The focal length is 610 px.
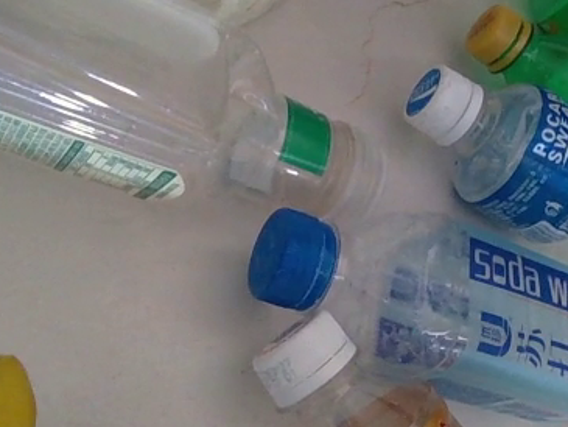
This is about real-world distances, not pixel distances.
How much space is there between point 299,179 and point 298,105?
1.09 inches

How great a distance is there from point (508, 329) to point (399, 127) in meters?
0.121

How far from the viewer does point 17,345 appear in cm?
19.3

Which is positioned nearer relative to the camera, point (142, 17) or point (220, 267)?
point (142, 17)

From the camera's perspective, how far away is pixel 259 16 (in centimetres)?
27.4

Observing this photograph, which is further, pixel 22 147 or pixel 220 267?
pixel 220 267

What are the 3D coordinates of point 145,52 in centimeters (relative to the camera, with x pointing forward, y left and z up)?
(18.3, 4.1, 4.8)

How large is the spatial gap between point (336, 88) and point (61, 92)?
0.145 meters

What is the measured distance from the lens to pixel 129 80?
17.7 centimetres

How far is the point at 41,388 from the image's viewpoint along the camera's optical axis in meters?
0.192

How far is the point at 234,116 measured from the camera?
0.644 ft

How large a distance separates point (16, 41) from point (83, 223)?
6.9 cm

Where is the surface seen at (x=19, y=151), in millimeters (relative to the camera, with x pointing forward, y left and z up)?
(188, 79, 19)

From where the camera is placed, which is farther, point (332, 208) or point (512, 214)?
point (512, 214)

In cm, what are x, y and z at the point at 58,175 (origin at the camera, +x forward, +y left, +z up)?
(21.4, 7.7, 1.3)

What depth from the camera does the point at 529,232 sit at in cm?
27.2

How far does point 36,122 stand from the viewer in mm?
170

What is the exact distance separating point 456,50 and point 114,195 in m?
0.211

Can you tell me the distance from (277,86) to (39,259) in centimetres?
12.2

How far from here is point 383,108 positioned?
0.293 meters

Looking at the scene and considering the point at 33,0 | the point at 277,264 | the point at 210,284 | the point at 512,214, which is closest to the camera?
the point at 33,0

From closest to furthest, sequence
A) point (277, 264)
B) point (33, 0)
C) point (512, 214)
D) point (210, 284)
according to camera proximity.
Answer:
point (33, 0) < point (277, 264) < point (210, 284) < point (512, 214)

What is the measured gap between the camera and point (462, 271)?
20.8cm
